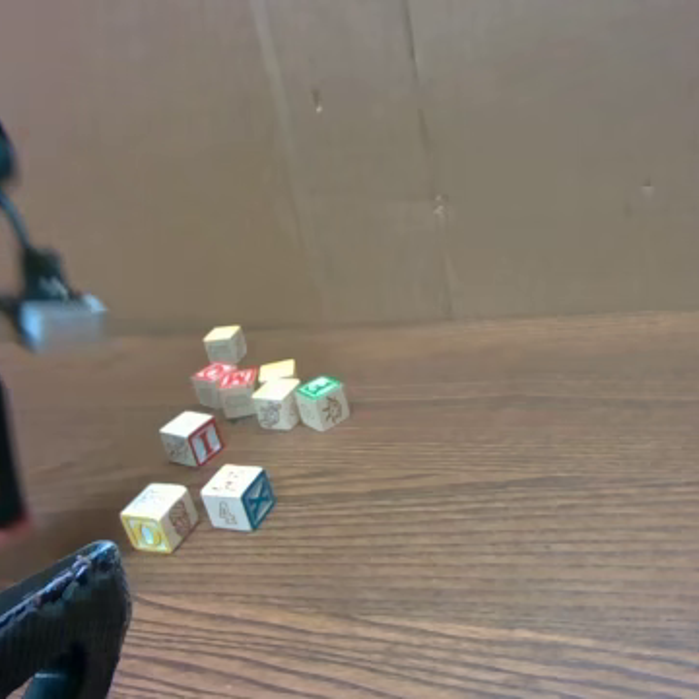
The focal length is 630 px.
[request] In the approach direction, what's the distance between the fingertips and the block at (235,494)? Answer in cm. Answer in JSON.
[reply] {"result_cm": 24.6}
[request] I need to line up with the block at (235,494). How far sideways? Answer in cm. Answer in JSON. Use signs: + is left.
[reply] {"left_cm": 12.1}
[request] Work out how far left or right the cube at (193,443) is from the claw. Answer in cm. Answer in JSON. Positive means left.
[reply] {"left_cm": 17.7}
